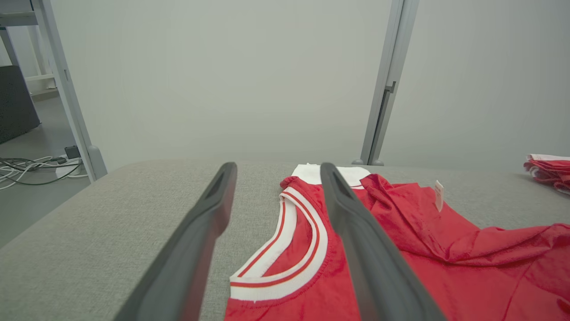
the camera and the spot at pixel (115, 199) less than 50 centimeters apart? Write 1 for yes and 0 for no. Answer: 1
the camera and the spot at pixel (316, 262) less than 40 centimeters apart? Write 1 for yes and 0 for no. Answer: 1
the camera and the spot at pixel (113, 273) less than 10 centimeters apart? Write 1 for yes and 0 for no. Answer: 0
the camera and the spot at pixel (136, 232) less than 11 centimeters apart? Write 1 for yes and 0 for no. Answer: 0
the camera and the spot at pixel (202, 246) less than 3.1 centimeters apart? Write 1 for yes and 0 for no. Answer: 0
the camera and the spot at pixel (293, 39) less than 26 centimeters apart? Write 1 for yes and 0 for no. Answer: 0
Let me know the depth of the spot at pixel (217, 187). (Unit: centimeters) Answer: 8.9 centimeters
